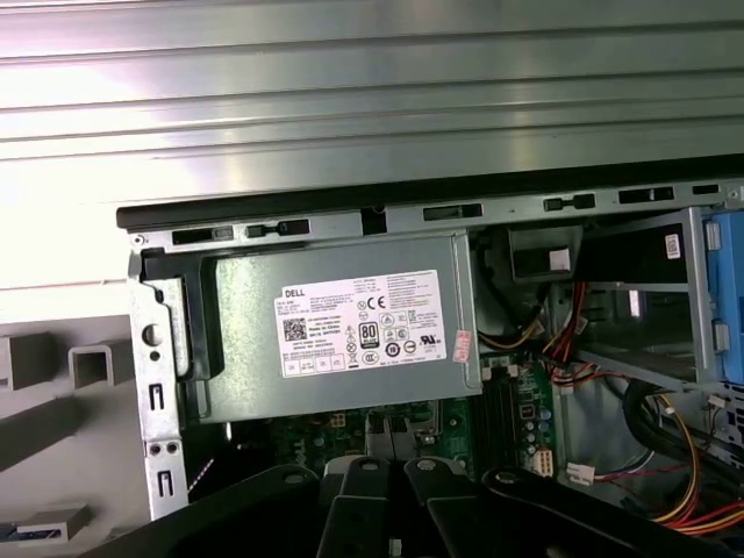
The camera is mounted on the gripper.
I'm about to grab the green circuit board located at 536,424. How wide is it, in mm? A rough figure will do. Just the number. 28
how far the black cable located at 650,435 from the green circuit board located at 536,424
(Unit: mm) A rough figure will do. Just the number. 79
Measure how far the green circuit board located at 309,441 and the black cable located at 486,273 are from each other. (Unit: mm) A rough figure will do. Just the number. 193
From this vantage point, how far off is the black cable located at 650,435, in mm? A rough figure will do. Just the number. 335
